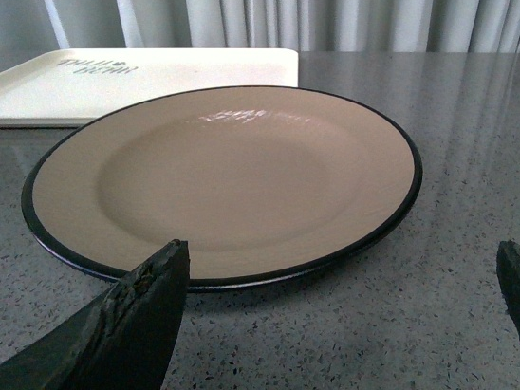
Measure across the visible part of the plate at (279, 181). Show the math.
Actual size: about 20.5 cm
Opposite edges: (23, 212), (420, 165)
Size in the image = sqrt((420 - 23)^2 + (212 - 165)^2) = 400 px
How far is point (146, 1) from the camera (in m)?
0.61
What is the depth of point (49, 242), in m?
0.16
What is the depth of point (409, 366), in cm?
16.2
